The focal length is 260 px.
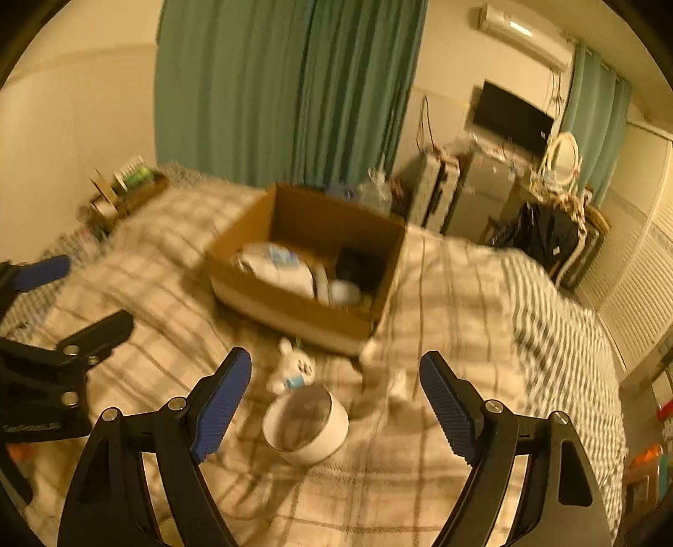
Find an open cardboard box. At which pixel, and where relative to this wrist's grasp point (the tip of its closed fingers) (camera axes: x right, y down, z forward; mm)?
[290,303], offset (-49, -14, 139)

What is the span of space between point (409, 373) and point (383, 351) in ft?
0.207

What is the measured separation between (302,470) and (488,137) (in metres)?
2.351

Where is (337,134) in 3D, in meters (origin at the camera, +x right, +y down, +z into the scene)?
(0.014, -1.271, 1.967)

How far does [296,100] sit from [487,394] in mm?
2344

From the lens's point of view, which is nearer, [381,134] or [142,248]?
[142,248]

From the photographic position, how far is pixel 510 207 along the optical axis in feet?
5.426

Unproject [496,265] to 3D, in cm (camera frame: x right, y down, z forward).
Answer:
(27.0, -2.8, 38.0)

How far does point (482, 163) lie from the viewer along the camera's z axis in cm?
148.6

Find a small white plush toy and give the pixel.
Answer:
[295,368]

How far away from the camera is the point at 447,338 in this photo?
30.9 centimetres

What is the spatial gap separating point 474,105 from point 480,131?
223 mm

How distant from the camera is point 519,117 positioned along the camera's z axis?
138.0 centimetres

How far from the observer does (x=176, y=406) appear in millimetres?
68

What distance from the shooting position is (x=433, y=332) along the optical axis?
32.6cm

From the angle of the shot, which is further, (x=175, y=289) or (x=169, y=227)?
(x=169, y=227)

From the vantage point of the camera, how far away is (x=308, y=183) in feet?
7.584

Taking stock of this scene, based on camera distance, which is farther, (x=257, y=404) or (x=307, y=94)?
(x=307, y=94)

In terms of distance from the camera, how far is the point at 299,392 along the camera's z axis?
9.63 inches

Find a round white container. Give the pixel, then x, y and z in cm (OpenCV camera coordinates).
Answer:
[307,425], at (-2.9, 14.4, 23.3)
